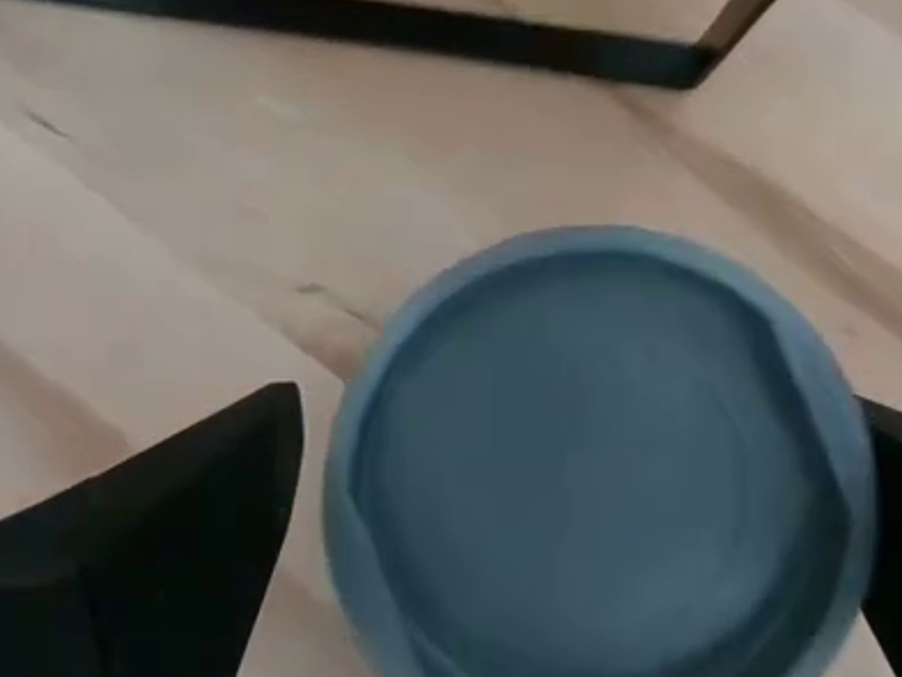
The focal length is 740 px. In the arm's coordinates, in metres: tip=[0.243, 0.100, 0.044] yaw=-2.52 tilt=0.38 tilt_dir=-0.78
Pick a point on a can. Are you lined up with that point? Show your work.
Can: at (597, 448)
Where the gripper would land: (559, 409)
Offset right in the picture ≈ 0.004 m
Offset up in the picture ≈ -0.002 m
Picture right, in the arm's axes = (cos(yaw), sin(yaw)) = (cos(-2.52), sin(-2.52)) = (-0.813, -0.582)
Picture up, in the arm's axes = (-sin(yaw), cos(yaw)) = (0.582, -0.813)
Move = offset right * picture right + offset up * picture up = 0.004 * (-0.813, -0.582) + (-0.002) * (0.582, -0.813) = (-0.004, -0.001) m
New position = tip + move = (0.243, 0.100) + (-0.004, -0.001) = (0.239, 0.099) m
Length of the move = sqrt((-0.004)^2 + (-0.001)^2) = 0.004 m
Lined up (within 0.02 m)? 0.004 < 0.02, so yes
